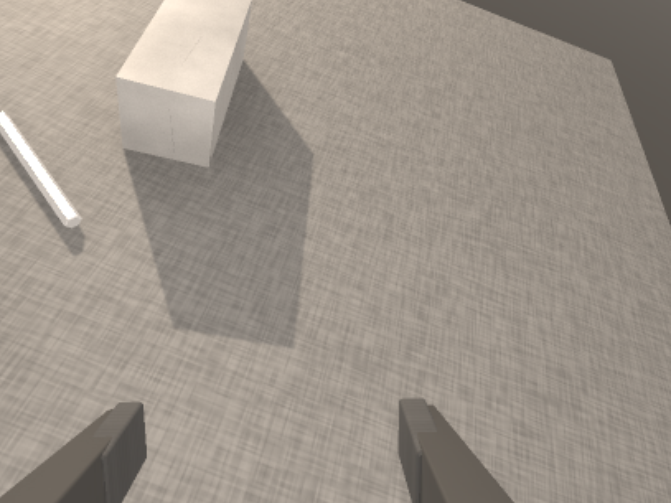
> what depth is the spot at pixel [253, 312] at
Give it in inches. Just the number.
7.1
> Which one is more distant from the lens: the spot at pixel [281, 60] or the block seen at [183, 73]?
spot at pixel [281, 60]
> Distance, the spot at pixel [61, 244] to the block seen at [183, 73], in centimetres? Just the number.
8.7
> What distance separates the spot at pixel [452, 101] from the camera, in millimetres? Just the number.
313
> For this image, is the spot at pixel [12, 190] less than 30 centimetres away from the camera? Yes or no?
Yes
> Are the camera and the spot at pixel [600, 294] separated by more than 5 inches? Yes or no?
Yes
